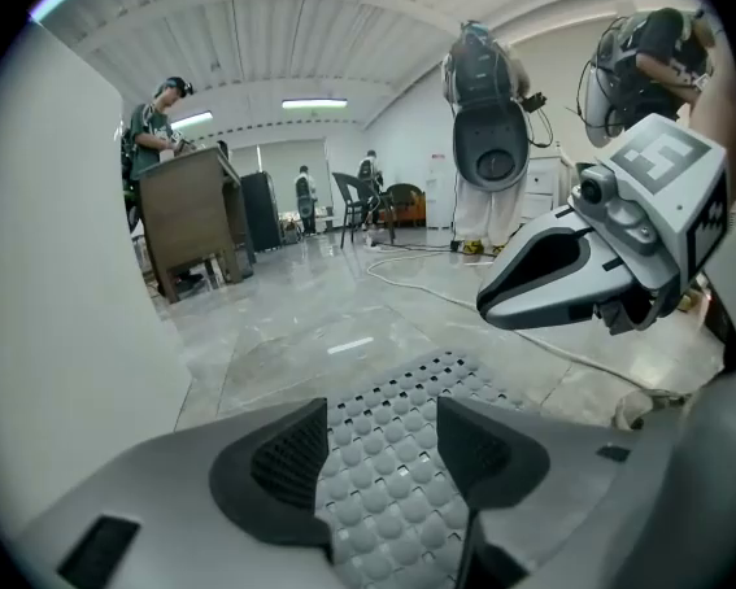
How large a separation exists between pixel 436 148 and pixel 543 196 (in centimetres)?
201.7

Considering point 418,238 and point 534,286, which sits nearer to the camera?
point 534,286

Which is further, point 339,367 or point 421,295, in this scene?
point 421,295

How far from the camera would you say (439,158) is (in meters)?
2.377

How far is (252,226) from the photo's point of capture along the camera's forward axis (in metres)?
2.313

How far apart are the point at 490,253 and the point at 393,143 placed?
12.002ft

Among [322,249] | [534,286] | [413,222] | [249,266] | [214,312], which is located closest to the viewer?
[534,286]

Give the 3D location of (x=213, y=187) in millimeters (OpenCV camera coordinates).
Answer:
(-787, -548, 800)

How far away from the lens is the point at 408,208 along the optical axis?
2932 mm

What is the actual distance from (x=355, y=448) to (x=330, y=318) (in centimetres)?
33.6

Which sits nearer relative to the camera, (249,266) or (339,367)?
(339,367)

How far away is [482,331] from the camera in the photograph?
364mm

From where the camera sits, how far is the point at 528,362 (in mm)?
261

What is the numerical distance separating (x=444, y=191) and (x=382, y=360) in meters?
2.961

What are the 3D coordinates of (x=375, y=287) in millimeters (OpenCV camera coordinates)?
(26, -25, 666)

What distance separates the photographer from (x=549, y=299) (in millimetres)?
93

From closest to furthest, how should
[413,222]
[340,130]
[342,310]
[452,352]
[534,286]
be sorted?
[534,286], [452,352], [342,310], [413,222], [340,130]

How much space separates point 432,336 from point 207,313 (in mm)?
798

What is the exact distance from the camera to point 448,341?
0.352m

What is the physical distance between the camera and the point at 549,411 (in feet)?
0.566

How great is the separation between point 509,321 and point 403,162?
4102 mm

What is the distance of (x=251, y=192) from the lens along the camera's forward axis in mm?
2180

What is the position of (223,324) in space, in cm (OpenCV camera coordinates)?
(-44.6, 8.9, 53.5)
